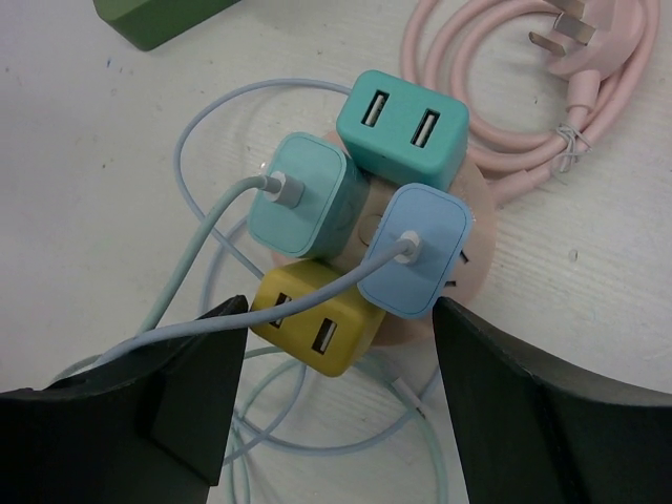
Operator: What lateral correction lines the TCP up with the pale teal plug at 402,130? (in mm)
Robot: 20 millimeters to the right
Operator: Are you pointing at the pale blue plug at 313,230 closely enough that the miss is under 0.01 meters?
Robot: no
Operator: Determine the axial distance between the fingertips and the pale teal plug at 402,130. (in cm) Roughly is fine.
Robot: 3 centimeters
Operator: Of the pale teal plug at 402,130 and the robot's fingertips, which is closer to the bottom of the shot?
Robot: the robot's fingertips
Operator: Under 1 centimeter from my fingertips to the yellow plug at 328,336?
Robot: no
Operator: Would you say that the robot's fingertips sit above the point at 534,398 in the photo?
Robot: yes
